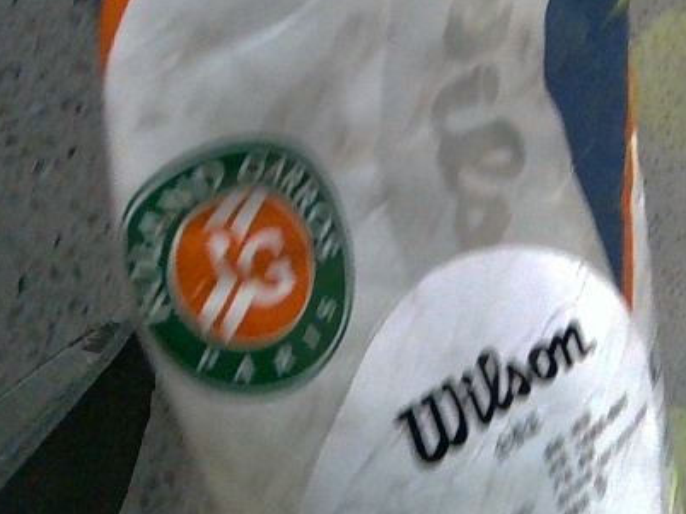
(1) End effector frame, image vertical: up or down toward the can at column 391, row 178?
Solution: Go up to aim at the can at column 391, row 178.
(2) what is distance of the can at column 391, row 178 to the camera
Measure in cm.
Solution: Depth: 7.9 centimeters.
